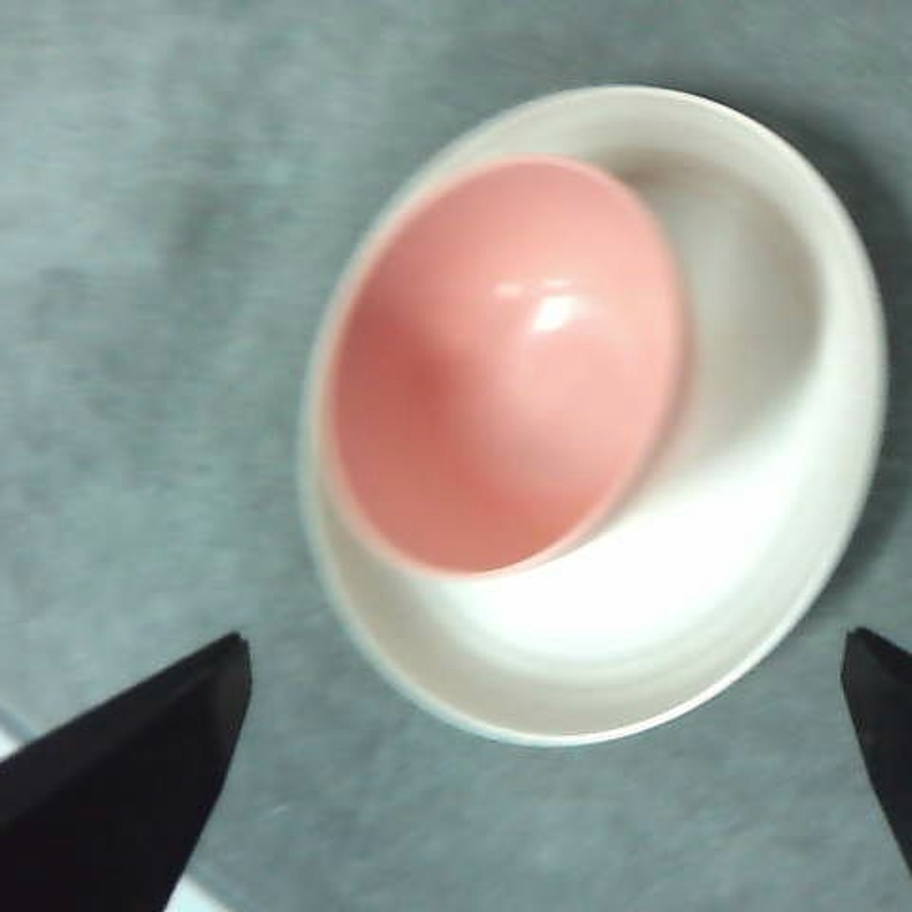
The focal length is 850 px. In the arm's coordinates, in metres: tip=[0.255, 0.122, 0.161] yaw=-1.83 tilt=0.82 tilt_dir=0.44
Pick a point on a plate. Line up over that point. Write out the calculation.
Plate: at (789, 437)
Where the gripper would land: (835, 655)
Error right in the image ≈ -0.008 m
Error up in the image ≈ 0.061 m
Image right, in the arm's axes = (cos(yaw), sin(yaw)) = (cos(-1.83), sin(-1.83)) = (-0.256, -0.967)
Image up, in the arm's axes = (-sin(yaw), cos(yaw)) = (0.967, -0.256)
Move = error right × image right + error up × image up = -0.008 × (-0.256, -0.967) + 0.061 × (0.967, -0.256) = (0.061, -0.008) m
New position = tip + move = (0.255, 0.122) + (0.061, -0.008) = (0.316, 0.114) m
Distance to move = √(0.061² + (-0.008)²) = 0.062 m
Already lined up (within 0.02 m)? 0.062 ≥ 0.02, so no
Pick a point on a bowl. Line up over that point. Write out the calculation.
Bowl: at (504, 363)
Where the gripper would land: (835, 655)
Error right in the image ≈ -0.101 m
Error up in the image ≈ 0.097 m
Image right, in the arm's axes = (cos(yaw), sin(yaw)) = (cos(-1.83), sin(-1.83)) = (-0.256, -0.967)
Image up, in the arm's axes = (-sin(yaw), cos(yaw)) = (0.967, -0.256)
Move = error right × image right + error up × image up = -0.101 × (-0.256, -0.967) + 0.097 × (0.967, -0.256) = (0.120, 0.073) m
New position = tip + move = (0.255, 0.122) + (0.120, 0.073) = (0.375, 0.195) m
Distance to move = √(0.120² + 0.073²) = 0.140 m
Already lined up (within 0.02 m)? 0.140 ≥ 0.02, so no
